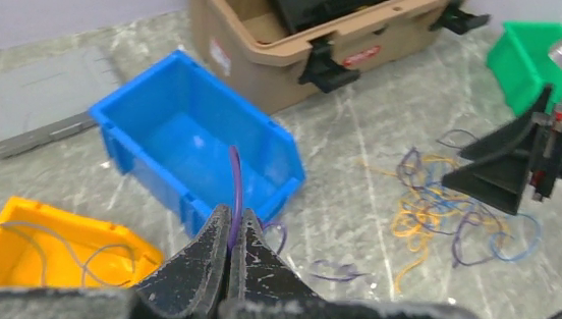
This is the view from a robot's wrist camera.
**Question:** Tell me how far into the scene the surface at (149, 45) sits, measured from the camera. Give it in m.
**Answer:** approximately 0.73 m

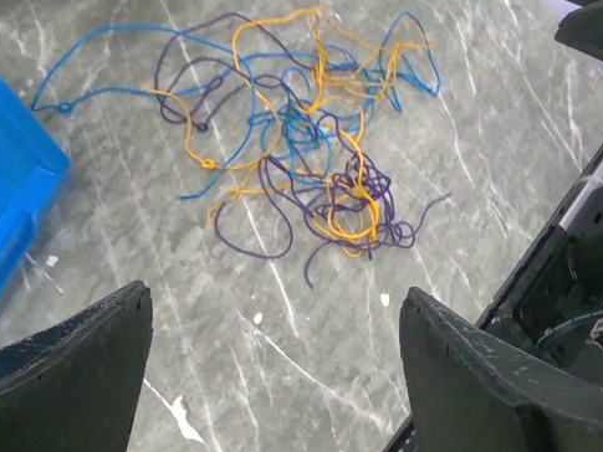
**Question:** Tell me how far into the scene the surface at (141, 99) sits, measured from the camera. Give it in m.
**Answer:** approximately 0.40 m

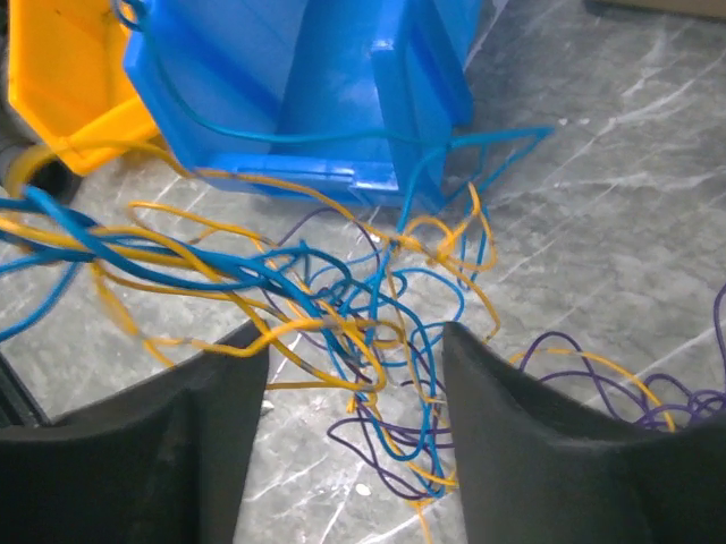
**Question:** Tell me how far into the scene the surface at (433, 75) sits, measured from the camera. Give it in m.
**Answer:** approximately 0.23 m

